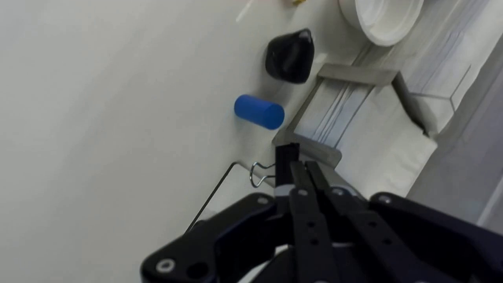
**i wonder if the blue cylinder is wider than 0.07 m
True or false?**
False.

